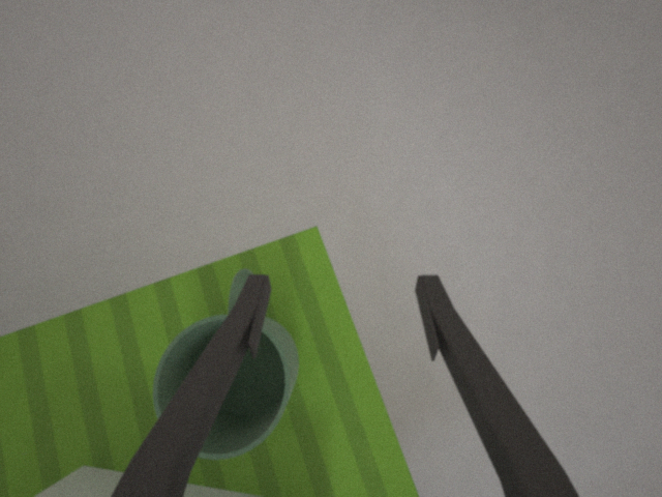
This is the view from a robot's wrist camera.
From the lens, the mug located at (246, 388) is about 0.3 m away.
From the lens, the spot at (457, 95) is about 1.3 m away.
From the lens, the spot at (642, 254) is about 1.2 m away.
